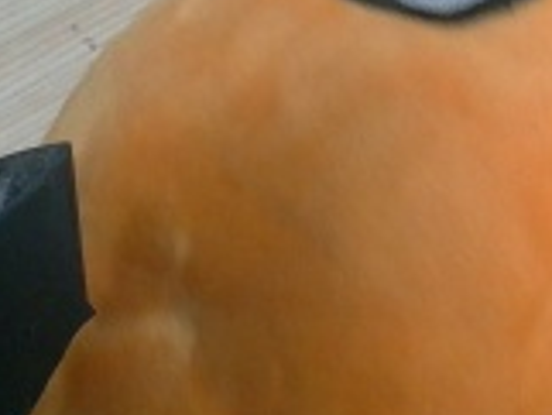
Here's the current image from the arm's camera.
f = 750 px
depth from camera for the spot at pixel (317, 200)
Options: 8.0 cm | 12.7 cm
8.0 cm

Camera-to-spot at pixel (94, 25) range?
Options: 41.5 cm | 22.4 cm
22.4 cm

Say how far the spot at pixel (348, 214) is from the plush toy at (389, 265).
0.7 cm

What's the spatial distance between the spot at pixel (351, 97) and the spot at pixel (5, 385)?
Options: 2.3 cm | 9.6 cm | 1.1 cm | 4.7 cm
4.7 cm

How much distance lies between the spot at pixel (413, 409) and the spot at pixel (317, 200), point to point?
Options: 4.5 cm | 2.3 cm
2.3 cm

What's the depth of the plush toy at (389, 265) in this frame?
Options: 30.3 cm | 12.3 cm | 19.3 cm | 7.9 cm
7.9 cm

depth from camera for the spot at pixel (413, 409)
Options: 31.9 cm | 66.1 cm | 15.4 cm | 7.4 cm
7.4 cm

